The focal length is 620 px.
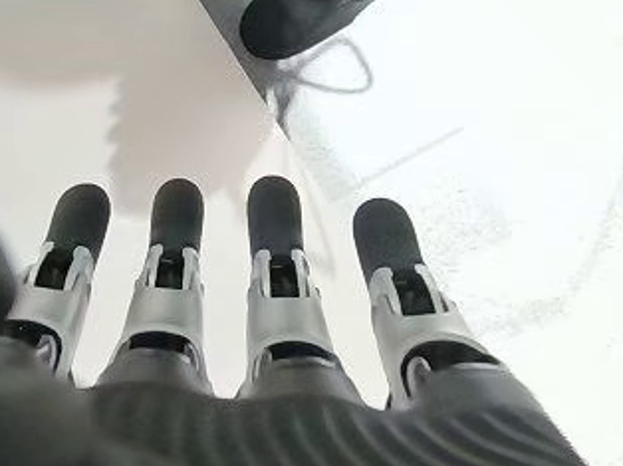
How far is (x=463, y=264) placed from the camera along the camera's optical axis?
591mm

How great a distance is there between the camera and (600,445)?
62.0 centimetres

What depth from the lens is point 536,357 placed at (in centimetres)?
60.7

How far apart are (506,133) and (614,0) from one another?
11.9 cm

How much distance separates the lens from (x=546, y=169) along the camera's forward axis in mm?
559

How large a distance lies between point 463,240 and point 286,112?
0.188m

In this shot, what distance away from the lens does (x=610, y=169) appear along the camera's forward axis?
21.82 inches

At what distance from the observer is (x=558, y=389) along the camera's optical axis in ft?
2.012

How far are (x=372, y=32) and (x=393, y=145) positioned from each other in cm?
9.9

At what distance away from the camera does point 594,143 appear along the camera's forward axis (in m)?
0.550

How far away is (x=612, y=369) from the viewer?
1.972 ft

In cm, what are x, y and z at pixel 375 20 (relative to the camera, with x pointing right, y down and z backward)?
(5.3, -18.0, -53.6)

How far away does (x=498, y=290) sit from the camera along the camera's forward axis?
594 millimetres

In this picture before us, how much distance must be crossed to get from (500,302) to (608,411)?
11.9cm

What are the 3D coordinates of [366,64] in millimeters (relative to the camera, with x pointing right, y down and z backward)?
(46, -146, -548)

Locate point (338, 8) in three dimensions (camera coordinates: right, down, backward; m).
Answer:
(0.022, -0.185, -0.515)
